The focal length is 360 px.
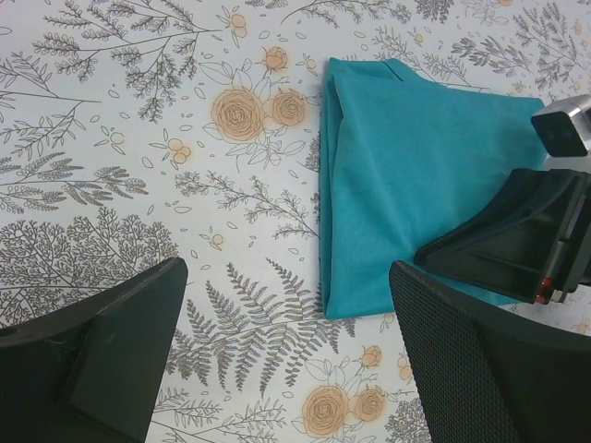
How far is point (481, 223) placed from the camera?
0.292 metres

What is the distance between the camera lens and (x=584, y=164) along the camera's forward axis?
0.275 metres

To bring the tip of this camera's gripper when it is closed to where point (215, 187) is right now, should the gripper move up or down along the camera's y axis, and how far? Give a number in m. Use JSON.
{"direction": "up", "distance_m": 0.044}

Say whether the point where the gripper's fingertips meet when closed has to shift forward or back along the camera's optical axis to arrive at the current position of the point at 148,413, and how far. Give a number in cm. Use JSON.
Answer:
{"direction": "back", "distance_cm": 3.6}

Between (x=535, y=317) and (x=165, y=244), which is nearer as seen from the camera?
(x=165, y=244)

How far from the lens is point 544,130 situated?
11.48 inches

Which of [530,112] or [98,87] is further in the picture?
[530,112]

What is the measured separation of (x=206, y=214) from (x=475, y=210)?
8.68 inches

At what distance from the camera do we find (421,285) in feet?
0.373

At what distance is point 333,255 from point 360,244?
0.022 m

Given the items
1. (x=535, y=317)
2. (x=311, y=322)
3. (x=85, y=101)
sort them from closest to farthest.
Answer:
(x=85, y=101)
(x=311, y=322)
(x=535, y=317)

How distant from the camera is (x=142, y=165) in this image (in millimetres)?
242

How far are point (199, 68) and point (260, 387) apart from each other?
0.235 m

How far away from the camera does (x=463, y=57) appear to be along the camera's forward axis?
1.141 ft

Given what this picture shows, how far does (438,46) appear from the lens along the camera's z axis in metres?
0.337

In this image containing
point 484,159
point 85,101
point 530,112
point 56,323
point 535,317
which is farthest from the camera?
point 535,317

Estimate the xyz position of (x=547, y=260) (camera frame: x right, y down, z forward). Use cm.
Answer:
(18.6, 2.6, 25.7)

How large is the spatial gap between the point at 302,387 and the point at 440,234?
16.3cm

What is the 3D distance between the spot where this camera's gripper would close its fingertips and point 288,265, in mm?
128

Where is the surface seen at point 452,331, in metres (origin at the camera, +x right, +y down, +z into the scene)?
(0.042, 0.027, 0.092)

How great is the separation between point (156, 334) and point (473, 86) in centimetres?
36.6

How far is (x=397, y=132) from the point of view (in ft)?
0.925

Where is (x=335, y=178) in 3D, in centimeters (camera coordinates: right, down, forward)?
(3.5, -3.5, 27.1)

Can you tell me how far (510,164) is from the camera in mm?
324

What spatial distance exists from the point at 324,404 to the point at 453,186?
20.4cm

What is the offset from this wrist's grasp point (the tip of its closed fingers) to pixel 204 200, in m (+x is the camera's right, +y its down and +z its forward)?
(-0.058, -0.035, 0.106)

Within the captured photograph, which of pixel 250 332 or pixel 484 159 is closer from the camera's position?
pixel 250 332
